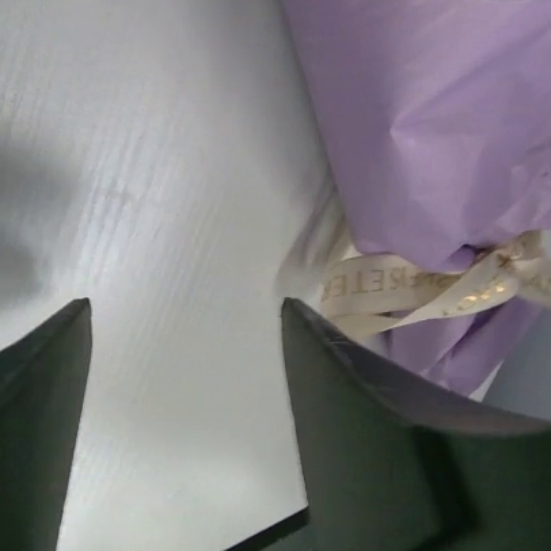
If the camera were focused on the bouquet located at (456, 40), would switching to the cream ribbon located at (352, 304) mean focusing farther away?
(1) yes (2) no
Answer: 1
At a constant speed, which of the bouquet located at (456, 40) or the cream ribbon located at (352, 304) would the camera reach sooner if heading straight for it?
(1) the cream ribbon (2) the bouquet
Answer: 2
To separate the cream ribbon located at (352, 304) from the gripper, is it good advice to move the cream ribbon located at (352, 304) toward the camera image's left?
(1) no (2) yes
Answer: 1
